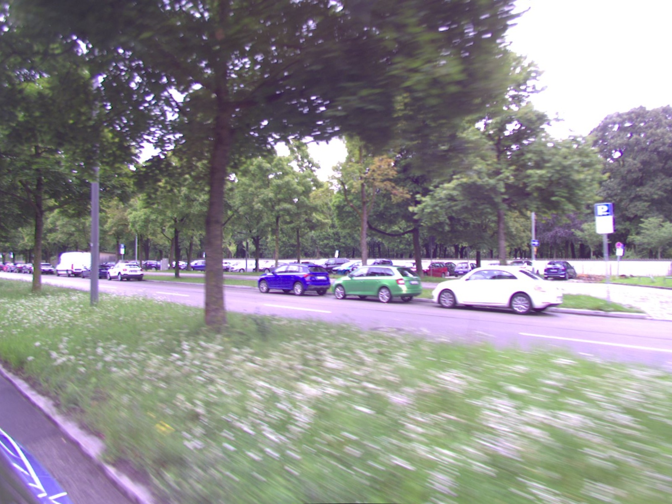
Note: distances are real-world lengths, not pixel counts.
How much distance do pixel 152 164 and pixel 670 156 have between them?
192 feet

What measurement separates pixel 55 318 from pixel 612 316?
14821 millimetres

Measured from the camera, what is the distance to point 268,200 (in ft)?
79.3

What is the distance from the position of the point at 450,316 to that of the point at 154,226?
27056 millimetres

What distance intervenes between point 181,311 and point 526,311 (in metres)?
9.84

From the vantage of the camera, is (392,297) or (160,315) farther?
(392,297)

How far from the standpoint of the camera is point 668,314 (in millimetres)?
12930

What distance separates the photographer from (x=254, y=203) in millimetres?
28867

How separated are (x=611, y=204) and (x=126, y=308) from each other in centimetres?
1463

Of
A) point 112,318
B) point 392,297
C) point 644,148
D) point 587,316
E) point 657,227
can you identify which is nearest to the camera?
point 112,318

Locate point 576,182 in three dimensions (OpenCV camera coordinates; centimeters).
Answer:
(868, -244, 1467)

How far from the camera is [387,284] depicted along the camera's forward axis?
16.2 meters

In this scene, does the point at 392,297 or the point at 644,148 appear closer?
the point at 392,297

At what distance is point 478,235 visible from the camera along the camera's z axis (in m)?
28.8

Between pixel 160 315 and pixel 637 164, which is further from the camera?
pixel 637 164

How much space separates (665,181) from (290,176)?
45290 millimetres

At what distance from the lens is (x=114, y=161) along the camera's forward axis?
8.49 metres

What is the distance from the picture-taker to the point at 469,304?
44.9 feet

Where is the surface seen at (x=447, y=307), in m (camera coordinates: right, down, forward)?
(3.83, 1.85, 14.26)

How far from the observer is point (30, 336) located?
7.24 meters

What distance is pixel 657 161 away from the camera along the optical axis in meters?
45.9

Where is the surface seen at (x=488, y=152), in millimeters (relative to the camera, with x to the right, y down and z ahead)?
(1871, -1184, 5049)

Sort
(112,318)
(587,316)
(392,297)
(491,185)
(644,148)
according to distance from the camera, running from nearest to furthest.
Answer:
1. (112,318)
2. (587,316)
3. (491,185)
4. (392,297)
5. (644,148)
